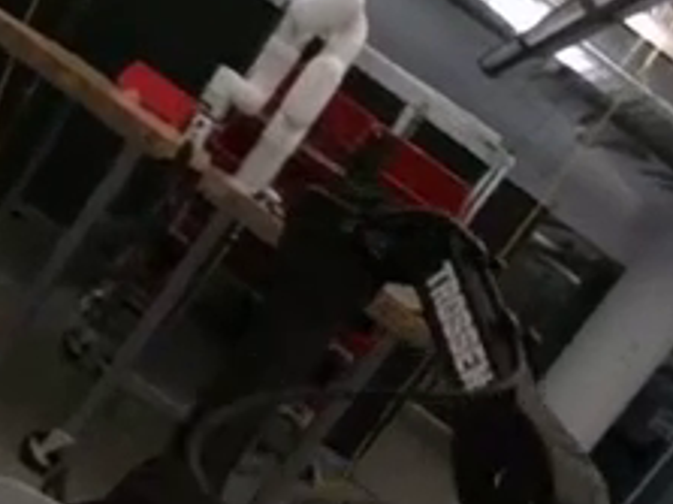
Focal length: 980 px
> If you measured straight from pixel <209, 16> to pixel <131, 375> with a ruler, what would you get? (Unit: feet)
approx 8.1 feet
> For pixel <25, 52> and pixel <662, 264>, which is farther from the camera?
Pixel <662, 264>, it's more distant.
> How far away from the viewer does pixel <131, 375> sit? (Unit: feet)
Roughly 9.6 feet from the viewpoint.
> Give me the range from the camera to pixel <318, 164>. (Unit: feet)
I'd estimate 12.7 feet.
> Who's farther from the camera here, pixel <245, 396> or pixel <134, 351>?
Pixel <134, 351> is the farther one.
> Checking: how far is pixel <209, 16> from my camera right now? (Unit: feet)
I'd say 16.0 feet.
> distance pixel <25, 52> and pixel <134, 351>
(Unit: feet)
Around 2.9 feet, point to point.
